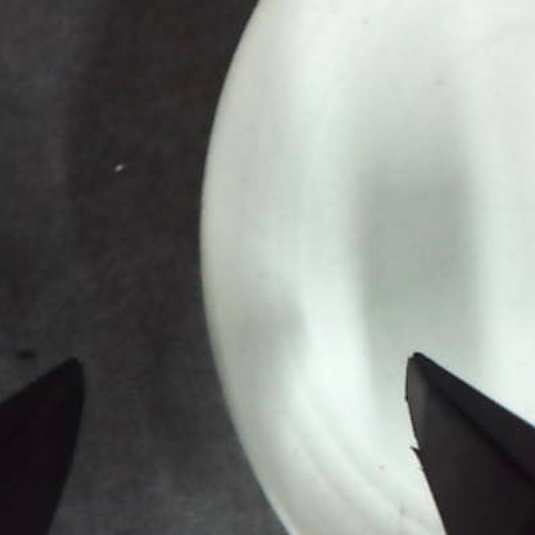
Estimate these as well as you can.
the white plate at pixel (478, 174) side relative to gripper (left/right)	right
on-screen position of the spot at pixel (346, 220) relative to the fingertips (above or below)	above
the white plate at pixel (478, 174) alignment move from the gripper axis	right 6 cm and up 3 cm
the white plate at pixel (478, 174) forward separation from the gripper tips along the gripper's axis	4 cm
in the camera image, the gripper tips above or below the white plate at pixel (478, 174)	below
